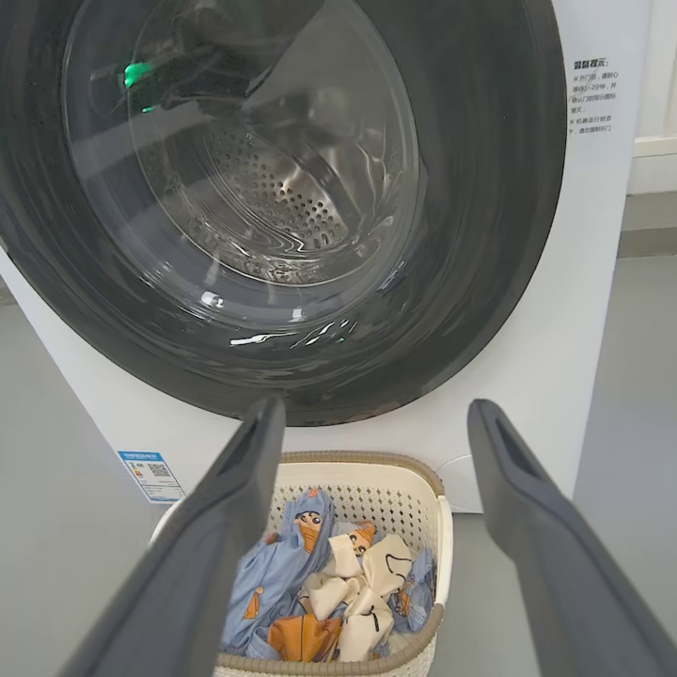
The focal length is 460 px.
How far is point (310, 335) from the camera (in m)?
0.425
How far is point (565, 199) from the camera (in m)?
0.334
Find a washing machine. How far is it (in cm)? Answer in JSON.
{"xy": [288, 189], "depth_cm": 42.8}
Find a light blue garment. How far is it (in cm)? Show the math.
Pixel: (421, 579)
Edge pixels: (398, 631), (431, 550)
Apparent span = √((431 - 398)² + (631 - 550)²) = 87 px
Real span ≈ 8.3 cm
Depth = focal length × real span / apparent span = 460 × 8.3 / 87 = 43.9 cm
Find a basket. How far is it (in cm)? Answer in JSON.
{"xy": [384, 487], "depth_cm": 52.1}
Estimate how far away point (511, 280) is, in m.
0.339
